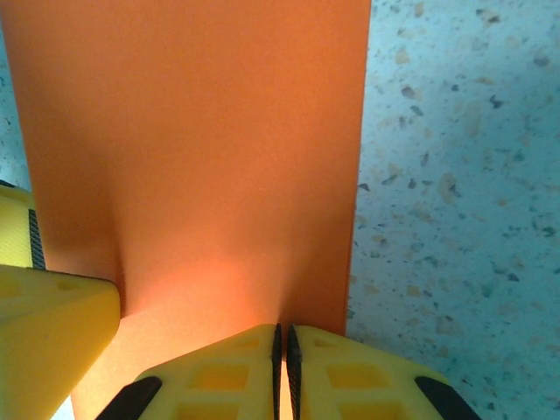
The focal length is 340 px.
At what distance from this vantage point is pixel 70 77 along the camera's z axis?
10.1 centimetres

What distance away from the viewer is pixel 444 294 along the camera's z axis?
0.232 ft

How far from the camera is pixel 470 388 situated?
0.073 metres

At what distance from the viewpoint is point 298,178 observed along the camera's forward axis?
0.257 feet

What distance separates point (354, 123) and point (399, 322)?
0.148 ft

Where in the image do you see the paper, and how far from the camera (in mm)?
(192, 131), 86 mm

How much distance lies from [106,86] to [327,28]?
65mm

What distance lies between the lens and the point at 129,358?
0.112m

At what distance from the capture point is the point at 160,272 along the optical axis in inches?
3.98

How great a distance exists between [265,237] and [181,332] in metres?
0.044

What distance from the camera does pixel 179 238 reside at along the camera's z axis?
0.097 m

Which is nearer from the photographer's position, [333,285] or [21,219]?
[333,285]

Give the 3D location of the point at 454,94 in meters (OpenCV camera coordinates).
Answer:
(0.031, -0.022, 0.061)

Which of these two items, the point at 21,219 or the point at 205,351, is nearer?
the point at 205,351

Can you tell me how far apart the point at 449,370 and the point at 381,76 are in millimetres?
64

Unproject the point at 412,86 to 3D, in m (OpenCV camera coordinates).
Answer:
(0.025, -0.024, 0.064)

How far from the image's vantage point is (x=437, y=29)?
6.0cm

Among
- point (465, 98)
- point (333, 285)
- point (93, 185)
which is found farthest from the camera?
point (93, 185)
